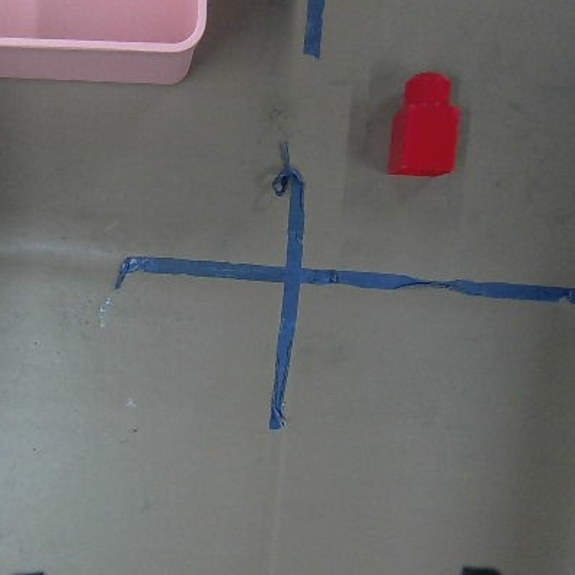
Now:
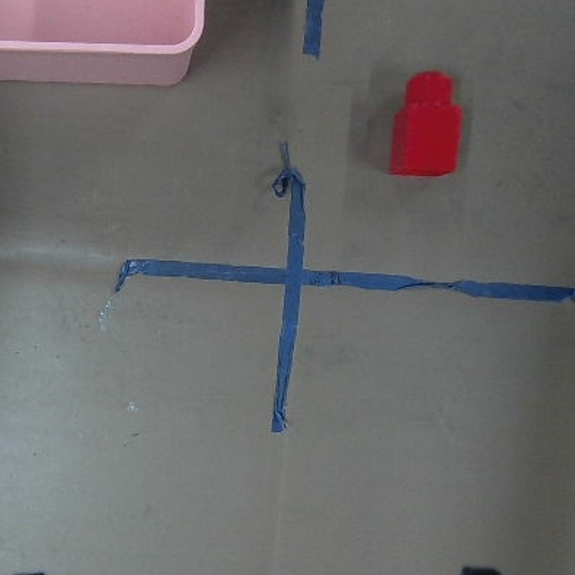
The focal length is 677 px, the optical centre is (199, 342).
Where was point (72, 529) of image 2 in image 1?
[70, 524]
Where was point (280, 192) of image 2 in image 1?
[279, 191]
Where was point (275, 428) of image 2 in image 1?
[273, 426]
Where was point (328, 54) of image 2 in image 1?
[328, 55]
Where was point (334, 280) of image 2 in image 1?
[332, 278]
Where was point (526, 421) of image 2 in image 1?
[522, 420]
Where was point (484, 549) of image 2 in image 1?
[479, 547]
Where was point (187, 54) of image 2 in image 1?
[188, 53]
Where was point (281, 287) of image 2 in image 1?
[280, 285]
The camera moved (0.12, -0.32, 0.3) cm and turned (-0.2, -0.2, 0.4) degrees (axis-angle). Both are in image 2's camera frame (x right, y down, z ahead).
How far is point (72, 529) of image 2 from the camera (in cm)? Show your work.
In image 1: (70, 524)
Lens distortion: small
With the camera's turn undone = (70, 524) rotated by (0.2, 0.2, -0.4) degrees = (74, 522)
Shift in y = 522 - 529 = -7 px, too small to triangulate
Depth by eye ≈ 45.6 cm
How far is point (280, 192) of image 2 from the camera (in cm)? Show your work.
In image 1: (279, 191)
Lens distortion: small
With the camera's turn undone = (279, 191) rotated by (0.2, 0.2, -0.4) degrees = (280, 188)
Shift in y = 188 - 192 = -4 px, too small to triangulate
Depth by eye ≈ 42.3 cm
